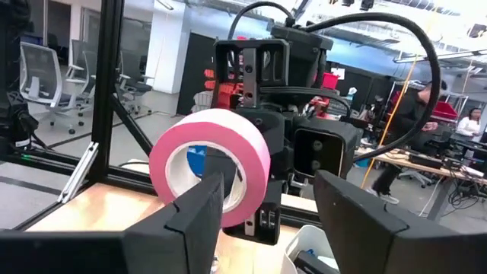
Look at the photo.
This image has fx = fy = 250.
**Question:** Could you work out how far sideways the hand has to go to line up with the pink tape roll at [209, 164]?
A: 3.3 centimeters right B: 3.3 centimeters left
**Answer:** B

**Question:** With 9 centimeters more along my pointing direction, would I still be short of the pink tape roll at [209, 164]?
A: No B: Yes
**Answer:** A

